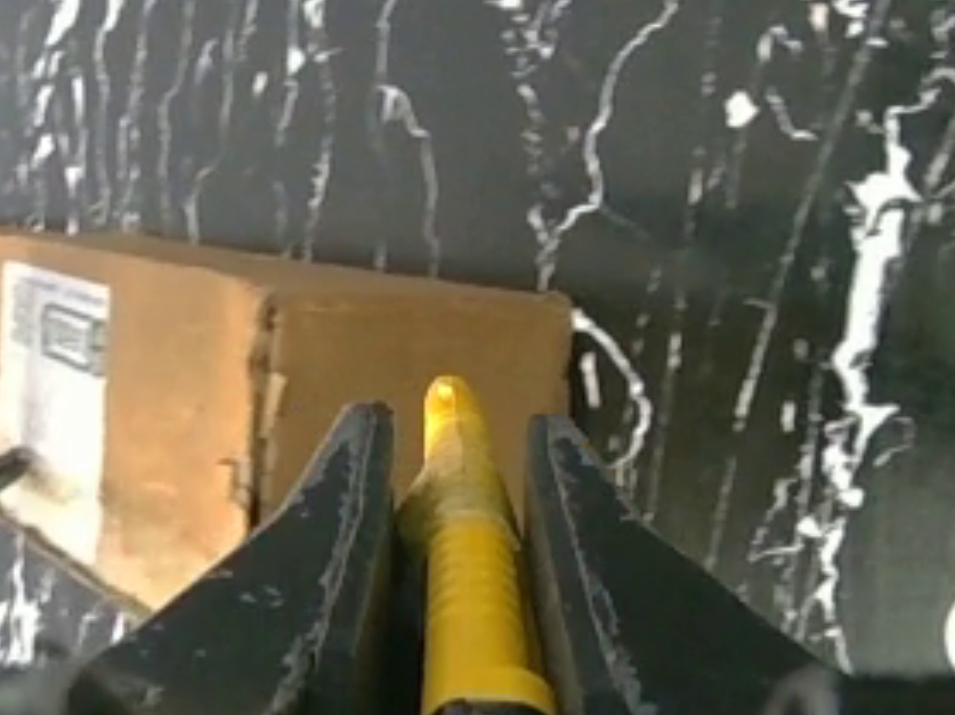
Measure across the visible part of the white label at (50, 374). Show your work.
Actual size ≈ 4.6 cm
Edge pixels: (47, 468), (55, 277)
Size in the image = √((55 - 47)² + (468 - 277)²) = 191 px
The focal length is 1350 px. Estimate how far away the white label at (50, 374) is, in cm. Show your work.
Distance from the camera = focal length · actual size / size in the image = 1350 · 4.6 / 191 = 32.5 cm
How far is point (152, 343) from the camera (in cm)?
27.5
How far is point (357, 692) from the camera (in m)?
0.079
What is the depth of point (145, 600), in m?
0.274
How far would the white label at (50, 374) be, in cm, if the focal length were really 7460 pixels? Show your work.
Distance from the camera = focal length · actual size / size in the image = 7460 · 4.6 / 191 = 179.7 cm
